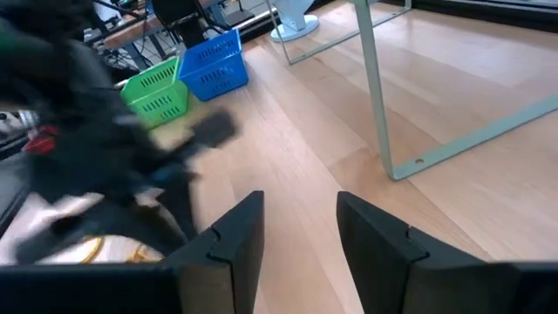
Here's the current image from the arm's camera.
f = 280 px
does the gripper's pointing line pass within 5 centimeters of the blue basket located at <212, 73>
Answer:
no
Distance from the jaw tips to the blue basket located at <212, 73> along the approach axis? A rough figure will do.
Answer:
About 37 centimeters, forward only.
